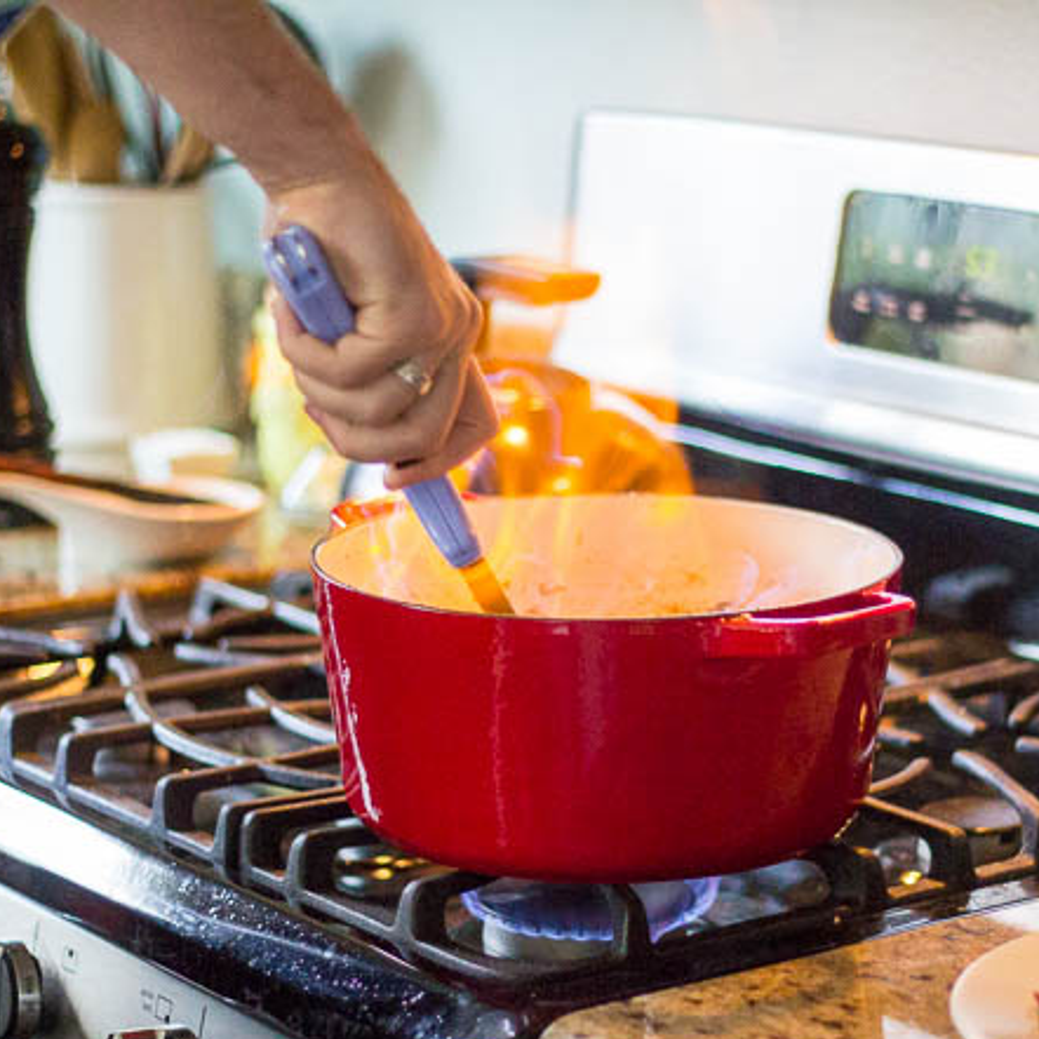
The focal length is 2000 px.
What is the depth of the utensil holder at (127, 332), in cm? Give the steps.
Edges: (118, 185), (118, 445)
Real size: about 21.7 cm
Apparent size = 445 - 185 = 260 px
Distance from the camera = focal length * real size / apparent size = 2000 * 21.7 / 260 = 166.9 cm
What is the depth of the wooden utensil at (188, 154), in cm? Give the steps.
Edges: (193, 129), (164, 184)
Real size: about 5.2 cm
Apparent size = sqrt((193 - 164)^2 + (184 - 129)^2) = 62 px
Distance from the camera = focal length * real size / apparent size = 2000 * 5.2 / 62 = 167.7 cm
